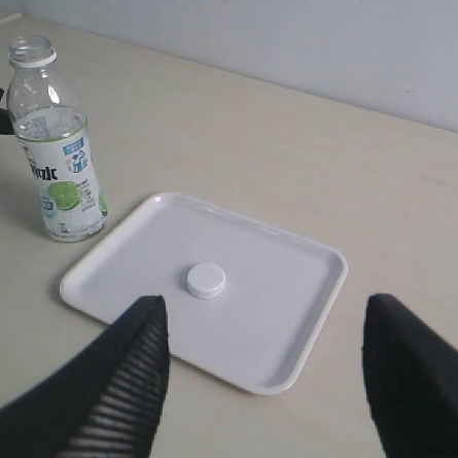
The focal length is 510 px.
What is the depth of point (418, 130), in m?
0.82
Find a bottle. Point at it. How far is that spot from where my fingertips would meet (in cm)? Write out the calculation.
Where the fingertips would meet: at (268, 333), depth ≈ 12.0 cm
Bottle: at (56, 149), depth ≈ 48.8 cm
Forward = object depth − fingertip depth = 48.8 − 12.0 = 36.8 cm
Right of the fingertips ≈ -19.9 cm
Down from the fingertips ≈ -7.4 cm
Total distance = √(forward² + right² + down²) = √(36.8² + (-19.9)² + (-7.4)²) = 42.5 cm
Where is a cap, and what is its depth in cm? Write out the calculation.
Position in the image: (207, 280)
Opposite edges: (185, 280), (226, 280)
Apparent size = 226 − 185 = 41 px
True size ≈ 4.3 cm
Distance from the camera = focal length × true size / apparent size = 510 × 4.3 / 41 = 53.5 cm
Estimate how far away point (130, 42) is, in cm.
103.0
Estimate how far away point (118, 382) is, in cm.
8.4
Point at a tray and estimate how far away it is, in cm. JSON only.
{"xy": [284, 324], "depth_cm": 50.7}
